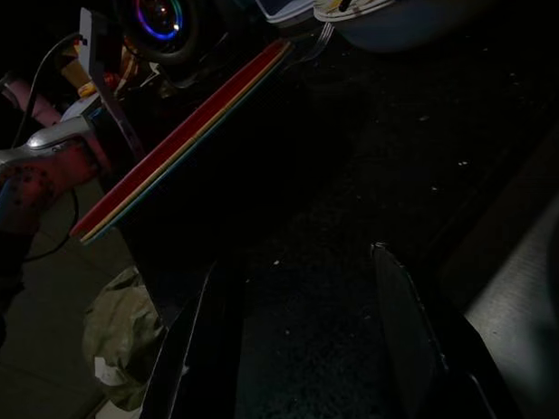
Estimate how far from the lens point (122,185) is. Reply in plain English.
It's about 8.2 in away.

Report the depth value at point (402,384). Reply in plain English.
Point (402,384) sits about 3.1 in away.

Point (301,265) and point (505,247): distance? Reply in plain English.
The distance is about 3.5 in.

